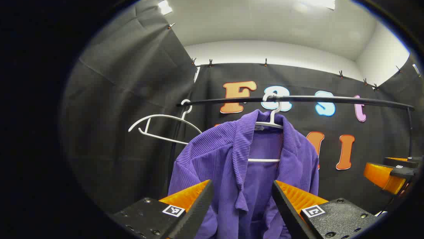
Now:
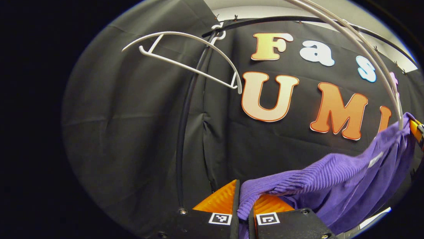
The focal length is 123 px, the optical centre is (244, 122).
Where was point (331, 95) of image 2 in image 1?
hidden
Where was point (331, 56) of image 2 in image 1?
[290, 100]
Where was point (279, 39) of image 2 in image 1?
[244, 89]
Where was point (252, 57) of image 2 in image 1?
[221, 110]
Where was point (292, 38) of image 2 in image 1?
[255, 86]
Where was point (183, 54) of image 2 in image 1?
[165, 107]
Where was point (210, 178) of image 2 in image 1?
hidden
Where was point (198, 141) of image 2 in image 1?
hidden
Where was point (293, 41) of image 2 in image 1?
[257, 89]
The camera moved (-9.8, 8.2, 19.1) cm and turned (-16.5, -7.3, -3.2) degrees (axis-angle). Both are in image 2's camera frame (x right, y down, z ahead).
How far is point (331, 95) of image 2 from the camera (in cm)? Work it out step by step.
Match in image 1: hidden, so can't triangulate
Estimated depth ≈ 54.7 cm
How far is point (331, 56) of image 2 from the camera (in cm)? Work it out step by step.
Match in image 1: (290, 100)
Lens distortion: too large to triangulate
Estimated depth ≈ 51.7 cm
